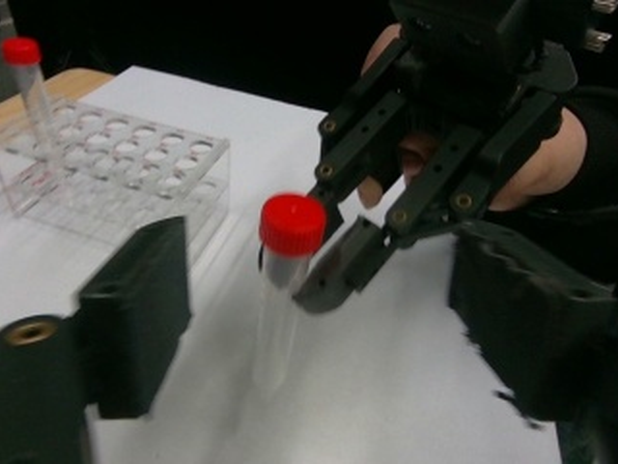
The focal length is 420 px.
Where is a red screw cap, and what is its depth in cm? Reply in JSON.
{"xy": [294, 217], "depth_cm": 13.3}
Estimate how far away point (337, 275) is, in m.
0.153
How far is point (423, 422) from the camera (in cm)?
24.7
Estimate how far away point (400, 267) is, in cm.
34.0
